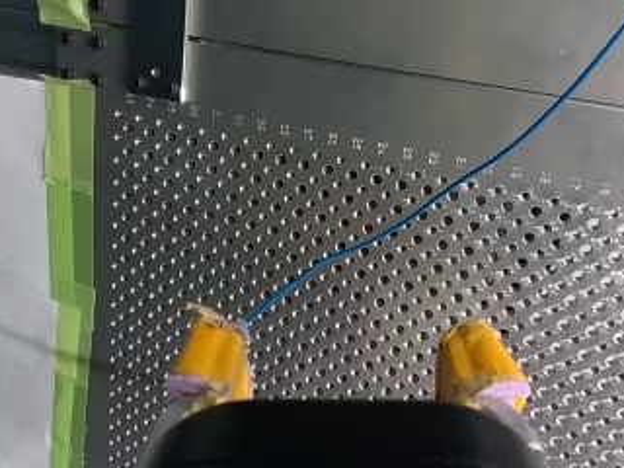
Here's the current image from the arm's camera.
Question: How much further from the camera does pixel (43, 80) appear to be than pixel (531, 207)? No need to be exact. Reply in plain English.
Answer: 11 cm more distance.

Question: How much further from the camera does pixel (36, 373) appear to be than pixel (556, 225)? No need to be exact. Reply in plain English.
Answer: 22 cm more distance.

Question: From where this photo was taken, how far away is pixel (219, 125)? No need to be exact. Reply in plain English.
Answer: Its depth is about 48 cm.

